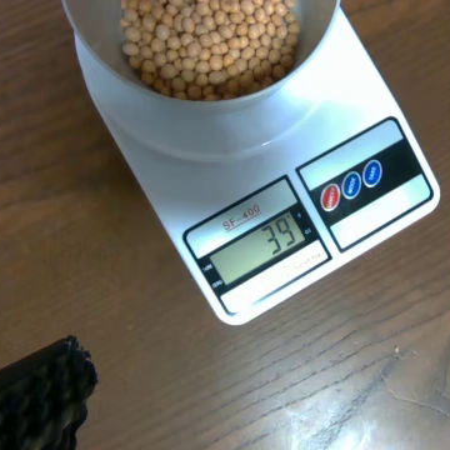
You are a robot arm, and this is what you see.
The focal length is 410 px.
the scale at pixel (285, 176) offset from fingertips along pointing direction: 5.9 in
